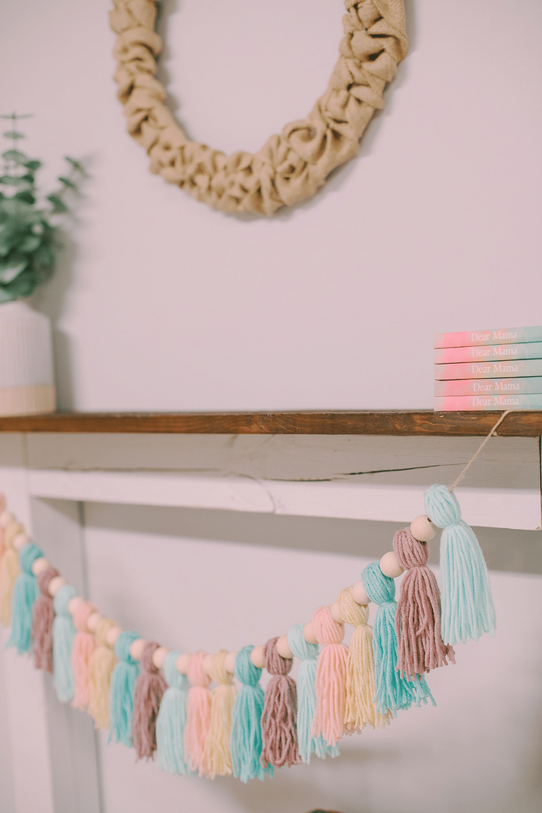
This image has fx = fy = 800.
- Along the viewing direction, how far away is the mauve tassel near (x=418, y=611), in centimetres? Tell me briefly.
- Approximately 57.0 centimeters.
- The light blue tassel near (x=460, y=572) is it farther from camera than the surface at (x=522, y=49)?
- no
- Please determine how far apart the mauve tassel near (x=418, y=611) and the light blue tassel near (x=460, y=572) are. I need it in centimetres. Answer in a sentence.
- My estimate is 4.5 centimeters.
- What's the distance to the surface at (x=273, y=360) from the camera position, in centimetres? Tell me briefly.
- About 82.5 centimeters from the camera.
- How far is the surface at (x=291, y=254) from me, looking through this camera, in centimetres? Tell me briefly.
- 80.5 centimeters.
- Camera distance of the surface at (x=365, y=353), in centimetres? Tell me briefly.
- 77.2 centimeters, roughly.
